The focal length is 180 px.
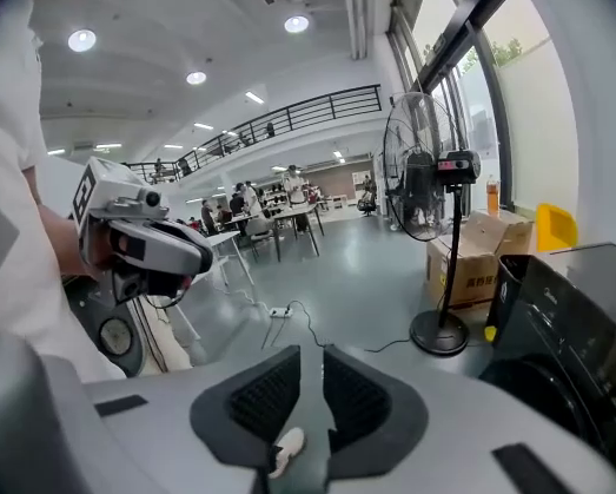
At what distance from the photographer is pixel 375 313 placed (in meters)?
1.33

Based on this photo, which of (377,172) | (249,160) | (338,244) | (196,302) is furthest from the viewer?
(249,160)

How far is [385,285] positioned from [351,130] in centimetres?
391.5

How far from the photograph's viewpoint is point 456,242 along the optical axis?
76.5 centimetres

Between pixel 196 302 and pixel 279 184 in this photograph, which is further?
pixel 279 184

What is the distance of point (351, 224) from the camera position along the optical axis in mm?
4038

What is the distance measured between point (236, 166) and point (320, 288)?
4627 millimetres

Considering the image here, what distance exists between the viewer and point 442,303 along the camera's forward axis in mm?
1086

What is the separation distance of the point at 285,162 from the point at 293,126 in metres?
0.97

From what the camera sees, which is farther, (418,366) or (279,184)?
(279,184)

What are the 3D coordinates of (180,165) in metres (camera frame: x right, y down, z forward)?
(-4.450, -2.911, 5.233)

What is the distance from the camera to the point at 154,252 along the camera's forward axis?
0.12m

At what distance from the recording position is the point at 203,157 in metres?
5.24

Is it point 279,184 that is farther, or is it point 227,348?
point 279,184

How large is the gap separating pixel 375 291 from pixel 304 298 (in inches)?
27.33

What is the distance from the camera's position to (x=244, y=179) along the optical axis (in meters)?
5.12

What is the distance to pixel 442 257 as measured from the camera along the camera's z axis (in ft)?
3.52

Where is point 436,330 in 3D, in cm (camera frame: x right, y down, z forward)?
(84.6, 54.0, 93.8)

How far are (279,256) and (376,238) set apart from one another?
1.65m

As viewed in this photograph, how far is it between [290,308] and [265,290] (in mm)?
519

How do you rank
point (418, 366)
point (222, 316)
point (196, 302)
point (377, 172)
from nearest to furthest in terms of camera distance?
point (418, 366), point (222, 316), point (196, 302), point (377, 172)

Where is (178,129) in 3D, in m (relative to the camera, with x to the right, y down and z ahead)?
(-4.025, -3.738, 4.314)

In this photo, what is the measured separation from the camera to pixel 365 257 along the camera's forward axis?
2.31 m
